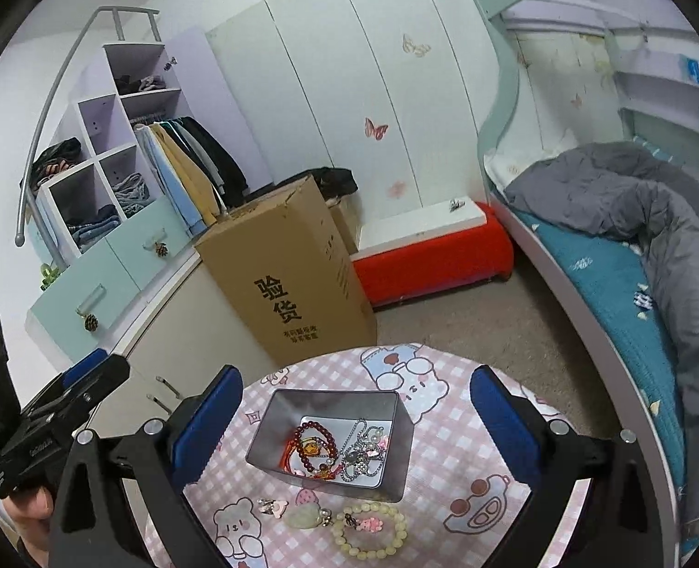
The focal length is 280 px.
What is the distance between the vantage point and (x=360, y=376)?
0.35 m

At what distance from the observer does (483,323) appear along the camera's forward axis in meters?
1.19

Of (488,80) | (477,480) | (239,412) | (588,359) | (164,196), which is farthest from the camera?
(488,80)

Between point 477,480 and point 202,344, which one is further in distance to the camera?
point 202,344

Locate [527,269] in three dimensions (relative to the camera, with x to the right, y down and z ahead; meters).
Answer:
(0.957, -0.081, 1.321)

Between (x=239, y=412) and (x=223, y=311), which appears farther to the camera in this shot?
(x=223, y=311)

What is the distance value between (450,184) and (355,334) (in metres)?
0.94

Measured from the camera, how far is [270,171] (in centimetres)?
143.9

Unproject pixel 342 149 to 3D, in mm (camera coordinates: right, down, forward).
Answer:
(-41, -697, 1357)

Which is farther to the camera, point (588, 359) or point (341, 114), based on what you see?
point (341, 114)

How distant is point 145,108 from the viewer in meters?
0.97

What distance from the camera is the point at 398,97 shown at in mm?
1170

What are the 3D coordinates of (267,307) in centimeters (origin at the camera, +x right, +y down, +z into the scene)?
(-31.6, 9.0, 107.1)

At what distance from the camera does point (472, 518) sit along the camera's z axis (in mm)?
164

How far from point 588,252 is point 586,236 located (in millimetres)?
100

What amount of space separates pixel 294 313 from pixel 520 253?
1.23 m

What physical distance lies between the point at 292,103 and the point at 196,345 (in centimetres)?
120.7

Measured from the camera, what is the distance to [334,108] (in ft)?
4.04

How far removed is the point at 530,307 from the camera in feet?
3.71

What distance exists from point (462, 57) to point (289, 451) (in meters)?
1.61

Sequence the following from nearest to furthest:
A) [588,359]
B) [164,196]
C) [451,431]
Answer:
[451,431]
[588,359]
[164,196]

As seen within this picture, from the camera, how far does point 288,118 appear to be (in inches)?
49.99

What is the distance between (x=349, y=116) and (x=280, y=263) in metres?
0.86
